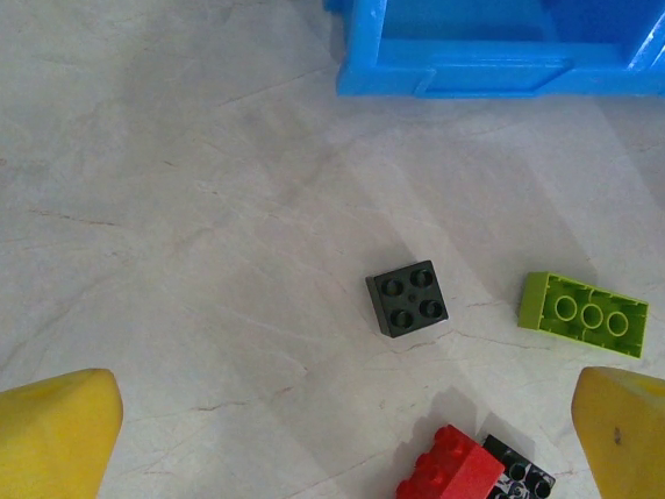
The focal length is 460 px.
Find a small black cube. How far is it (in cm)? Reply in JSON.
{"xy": [407, 294], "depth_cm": 22.7}
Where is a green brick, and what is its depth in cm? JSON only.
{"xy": [562, 306], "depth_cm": 24.7}
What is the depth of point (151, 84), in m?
0.24
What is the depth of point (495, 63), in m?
0.21
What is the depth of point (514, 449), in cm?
24.6
